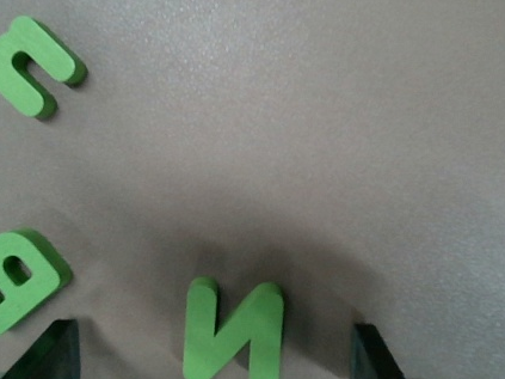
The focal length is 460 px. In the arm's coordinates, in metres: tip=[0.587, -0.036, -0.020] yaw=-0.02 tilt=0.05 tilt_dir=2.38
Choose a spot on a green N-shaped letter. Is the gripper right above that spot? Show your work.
Green N-shaped letter: pixel (256, 323)
Going straight down, the gripper lands at: (215, 345)
Gap right in the image ≈ 0.015 m
Gap up in the image ≈ 0.016 m
Image right, in the arm's axes = (cos(yaw), sin(yaw)) = (cos(-0.02), sin(-0.02)) = (1.000, -0.020)
Image up, in the arm's axes = (-sin(yaw), cos(yaw)) = (0.020, 1.000)
Move = gap right · image right + gap up · image up = 0.015 · (1.000, -0.020) + 0.016 · (0.020, 1.000) = (0.015, 0.016) m
New position = tip + move = (0.587, -0.036) + (0.015, 0.016) = (0.602, -0.020) m
Distance to move = √(0.015² + 0.016²) = 0.022 m
Lined up (within 0.02 m)? 0.022 ≥ 0.02, so no
